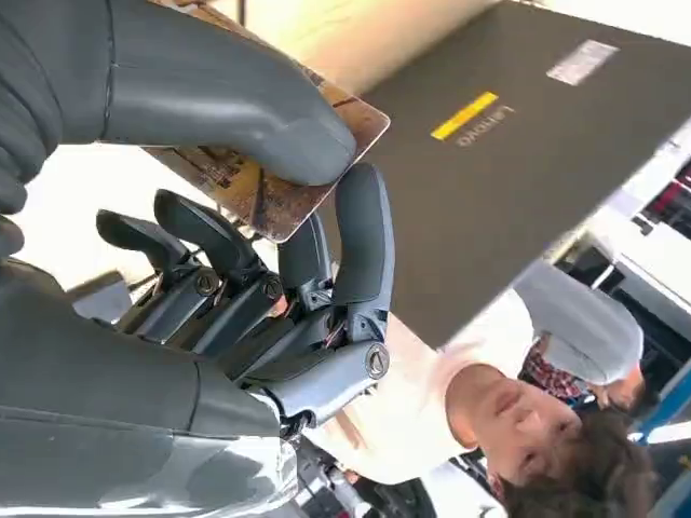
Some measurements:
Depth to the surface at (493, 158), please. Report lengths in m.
about 0.372 m
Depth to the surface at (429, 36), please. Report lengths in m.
about 0.475 m
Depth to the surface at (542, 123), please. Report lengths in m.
about 0.380 m
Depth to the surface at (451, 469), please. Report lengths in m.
about 1.945 m
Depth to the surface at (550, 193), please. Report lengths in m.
about 0.337 m
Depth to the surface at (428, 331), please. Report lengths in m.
about 0.299 m
